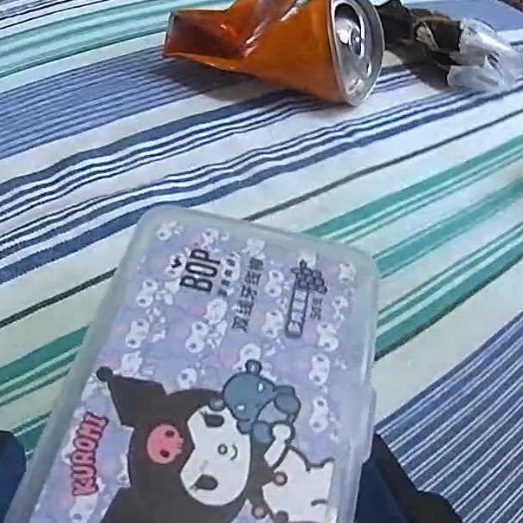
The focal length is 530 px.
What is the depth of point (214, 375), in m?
0.101
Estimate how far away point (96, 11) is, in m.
0.280
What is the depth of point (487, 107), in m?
0.229
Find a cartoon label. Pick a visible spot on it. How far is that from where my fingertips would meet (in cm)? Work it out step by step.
Where the fingertips would meet: at (183, 430), depth ≈ 13.1 cm
Cartoon label: at (223, 405), depth ≈ 9.7 cm
Ahead = object depth − fingertip depth = 9.7 − 13.1 = -3.4 cm
Right of the fingertips ≈ 0.7 cm
Down from the fingertips ≈ -1.4 cm
Straight-line distance = √(ahead² + right² + down²) = √((-3.4)² + 0.7² + (-1.4)²) = 3.7 cm
